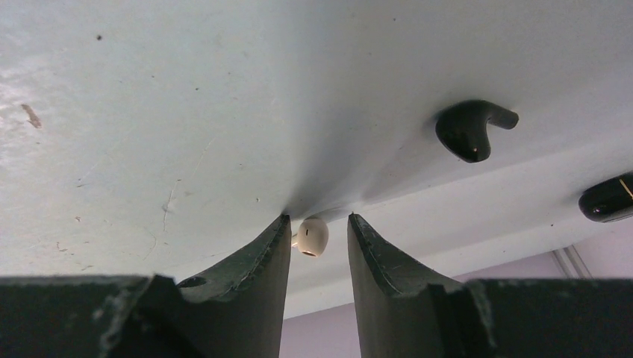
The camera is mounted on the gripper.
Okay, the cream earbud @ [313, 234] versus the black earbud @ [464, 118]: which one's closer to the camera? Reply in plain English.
Between the cream earbud @ [313, 234] and the black earbud @ [464, 118], the one more in the foreground is the black earbud.

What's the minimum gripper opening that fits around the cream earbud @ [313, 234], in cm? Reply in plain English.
From the image, the width of the cream earbud @ [313, 234] is estimated at 1.5 cm.

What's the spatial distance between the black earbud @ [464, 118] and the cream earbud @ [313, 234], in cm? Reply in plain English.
distance from the black earbud @ [464, 118] to the cream earbud @ [313, 234] is roughly 8.3 cm

